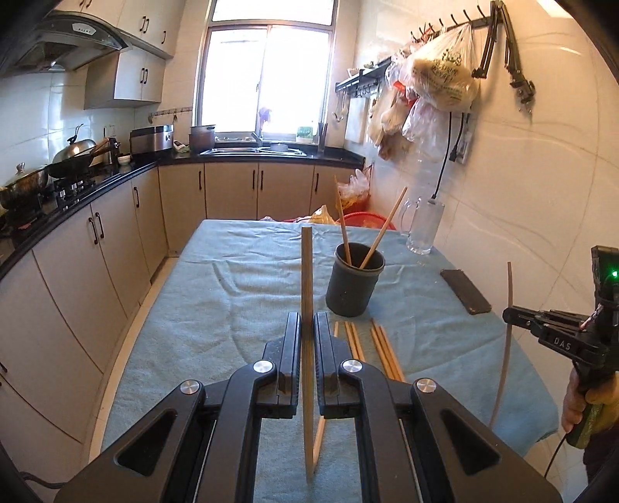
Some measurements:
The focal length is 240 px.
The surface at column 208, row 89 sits 5.2 feet from the camera.
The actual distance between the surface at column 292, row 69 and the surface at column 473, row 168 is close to 6.0 feet.
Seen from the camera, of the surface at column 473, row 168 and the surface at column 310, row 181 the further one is the surface at column 310, row 181.
